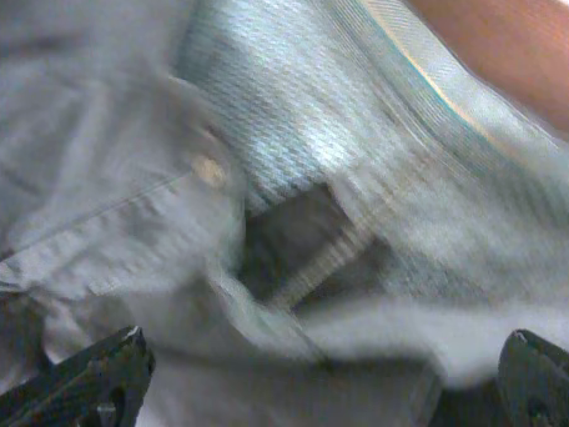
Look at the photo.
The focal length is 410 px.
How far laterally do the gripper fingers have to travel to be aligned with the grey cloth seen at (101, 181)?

0.138 metres to the left

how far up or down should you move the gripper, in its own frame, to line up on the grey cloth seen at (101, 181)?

0.021 metres down

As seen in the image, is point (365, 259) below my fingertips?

no

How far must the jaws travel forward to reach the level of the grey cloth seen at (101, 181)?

0.158 metres

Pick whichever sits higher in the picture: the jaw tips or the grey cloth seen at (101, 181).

the grey cloth seen at (101, 181)

